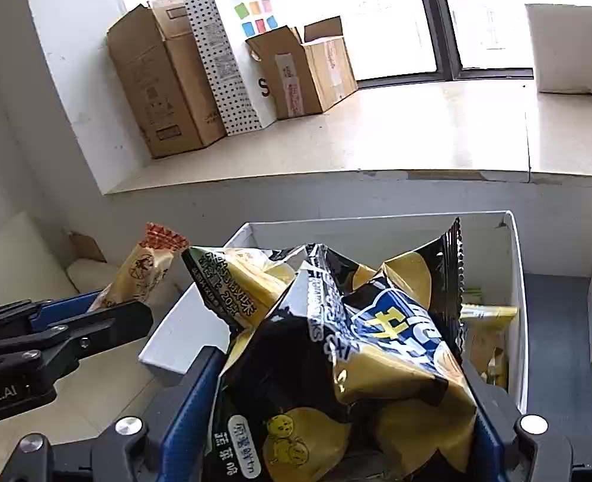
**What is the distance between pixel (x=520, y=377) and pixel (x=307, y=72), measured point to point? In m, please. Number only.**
0.715

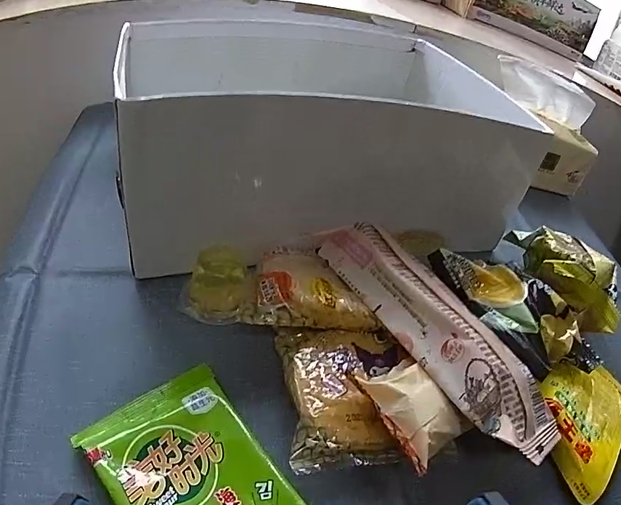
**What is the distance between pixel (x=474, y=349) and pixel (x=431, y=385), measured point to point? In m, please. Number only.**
0.027

